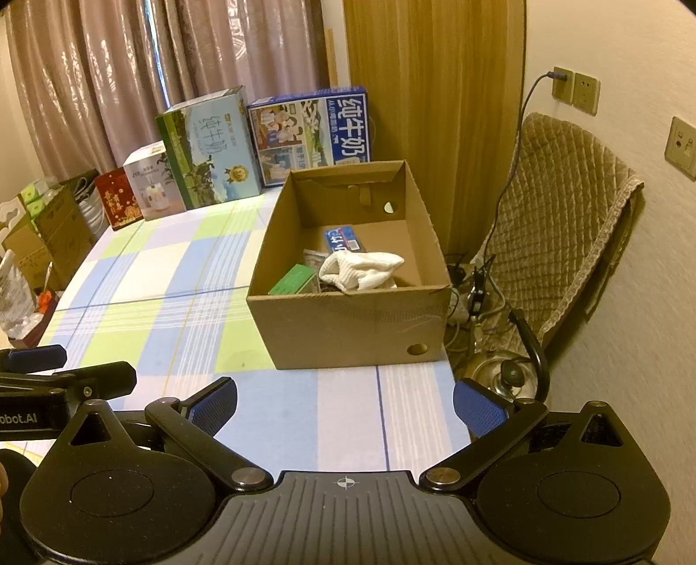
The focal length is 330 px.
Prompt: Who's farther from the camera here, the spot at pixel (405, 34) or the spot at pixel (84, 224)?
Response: spot at pixel (84, 224)

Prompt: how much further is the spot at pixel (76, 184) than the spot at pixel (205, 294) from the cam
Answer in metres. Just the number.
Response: 0.719

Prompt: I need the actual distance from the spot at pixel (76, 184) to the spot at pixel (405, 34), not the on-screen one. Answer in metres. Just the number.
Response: 1.697

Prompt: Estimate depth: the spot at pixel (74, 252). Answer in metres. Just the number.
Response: 1.170

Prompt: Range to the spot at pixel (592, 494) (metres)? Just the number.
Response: 0.040

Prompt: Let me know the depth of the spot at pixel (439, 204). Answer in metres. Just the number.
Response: 1.013

